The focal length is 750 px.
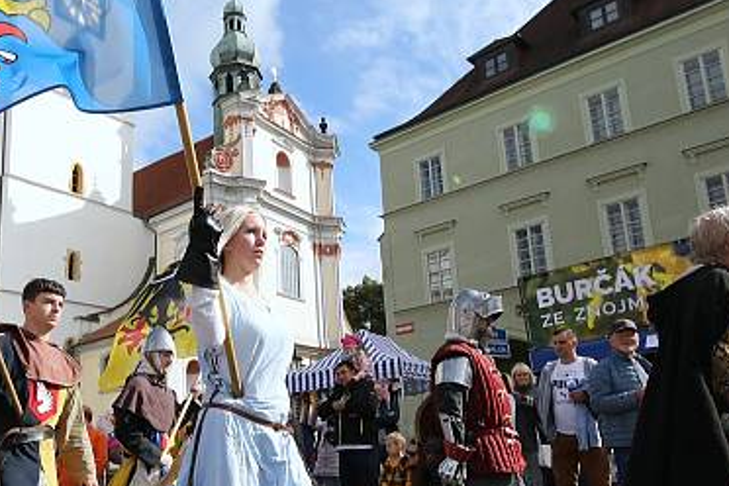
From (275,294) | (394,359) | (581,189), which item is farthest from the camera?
(275,294)

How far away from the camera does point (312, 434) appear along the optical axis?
38.8 ft

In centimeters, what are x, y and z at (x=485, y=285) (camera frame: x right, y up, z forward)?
(372, -144, 2489)

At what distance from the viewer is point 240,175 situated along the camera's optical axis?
1456 inches

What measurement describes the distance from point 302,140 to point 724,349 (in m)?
40.2

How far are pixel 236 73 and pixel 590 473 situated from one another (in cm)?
3684

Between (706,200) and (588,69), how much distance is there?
584cm

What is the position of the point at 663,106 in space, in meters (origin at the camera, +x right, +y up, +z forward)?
(8.35, 3.76, 23.56)

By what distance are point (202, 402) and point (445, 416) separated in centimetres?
202

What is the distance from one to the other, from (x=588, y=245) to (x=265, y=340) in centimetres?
2170

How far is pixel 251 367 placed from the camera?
282cm

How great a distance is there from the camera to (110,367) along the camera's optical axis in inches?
405

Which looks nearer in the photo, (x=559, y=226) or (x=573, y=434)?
(x=573, y=434)

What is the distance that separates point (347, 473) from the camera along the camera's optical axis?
864cm

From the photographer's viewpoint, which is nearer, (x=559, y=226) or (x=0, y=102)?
(x=0, y=102)

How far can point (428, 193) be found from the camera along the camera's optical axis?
27610 millimetres

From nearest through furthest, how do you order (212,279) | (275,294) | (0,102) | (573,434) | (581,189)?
1. (212,279)
2. (0,102)
3. (573,434)
4. (581,189)
5. (275,294)

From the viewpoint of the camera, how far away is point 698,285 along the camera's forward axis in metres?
3.01

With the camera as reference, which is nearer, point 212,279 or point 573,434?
point 212,279

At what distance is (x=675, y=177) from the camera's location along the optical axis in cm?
2266

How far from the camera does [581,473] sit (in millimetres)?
8280

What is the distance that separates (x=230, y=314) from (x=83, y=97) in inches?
58.4

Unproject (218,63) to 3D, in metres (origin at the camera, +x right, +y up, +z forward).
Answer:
(-8.23, 9.77, 41.85)
